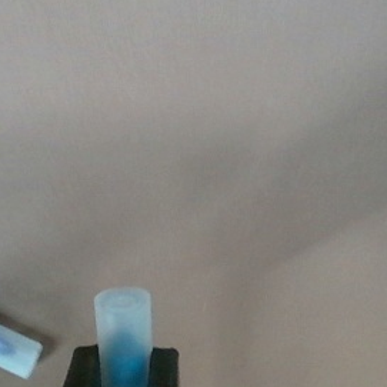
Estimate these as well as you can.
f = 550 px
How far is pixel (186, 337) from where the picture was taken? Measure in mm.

Around 239 mm

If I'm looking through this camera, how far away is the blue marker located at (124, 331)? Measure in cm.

Around 14 cm

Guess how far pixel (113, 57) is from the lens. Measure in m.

Around 0.20 m

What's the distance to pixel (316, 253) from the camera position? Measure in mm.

Around 232 mm

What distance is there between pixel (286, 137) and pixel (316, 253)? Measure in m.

Around 0.05 m

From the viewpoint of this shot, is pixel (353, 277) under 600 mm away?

Yes

